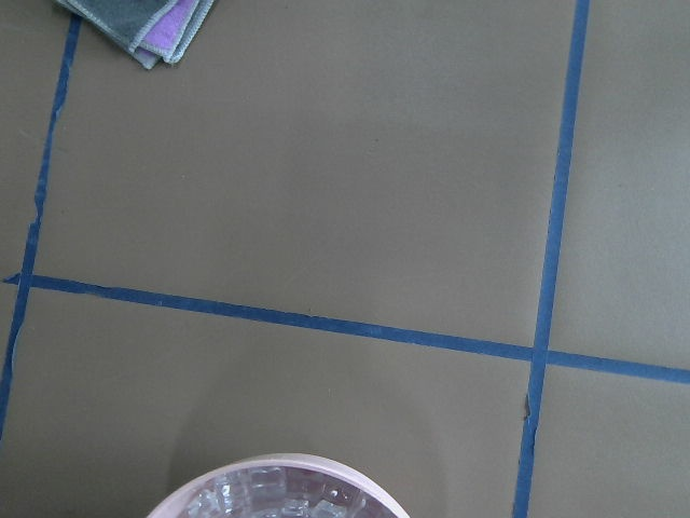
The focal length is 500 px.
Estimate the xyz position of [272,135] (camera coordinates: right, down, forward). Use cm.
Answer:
(-5.8, -9.6, 39.3)

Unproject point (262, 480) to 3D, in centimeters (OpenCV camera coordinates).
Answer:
(-5.4, 14.5, 32.3)

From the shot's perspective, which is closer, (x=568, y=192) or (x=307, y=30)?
(x=568, y=192)

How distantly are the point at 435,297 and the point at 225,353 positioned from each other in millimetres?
166

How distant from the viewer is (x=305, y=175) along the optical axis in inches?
15.32

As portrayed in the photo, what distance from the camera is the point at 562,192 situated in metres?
0.37

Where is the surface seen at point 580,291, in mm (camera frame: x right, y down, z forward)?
(173, 25, 368)

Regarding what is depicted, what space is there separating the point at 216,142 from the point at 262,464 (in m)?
0.24

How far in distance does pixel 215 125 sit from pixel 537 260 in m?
0.27

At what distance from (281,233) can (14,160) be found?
23.1 cm

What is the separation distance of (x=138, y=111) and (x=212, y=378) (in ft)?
0.73

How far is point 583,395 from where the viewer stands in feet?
1.19

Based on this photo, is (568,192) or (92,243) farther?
(92,243)

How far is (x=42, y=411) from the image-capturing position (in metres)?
0.39

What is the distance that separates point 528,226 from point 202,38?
0.30 m

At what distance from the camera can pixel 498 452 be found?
0.36 m

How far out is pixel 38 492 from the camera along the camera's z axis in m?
0.39

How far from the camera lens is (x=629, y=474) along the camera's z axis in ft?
1.17

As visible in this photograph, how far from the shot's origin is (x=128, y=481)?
0.38 meters

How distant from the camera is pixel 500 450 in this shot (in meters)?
0.36
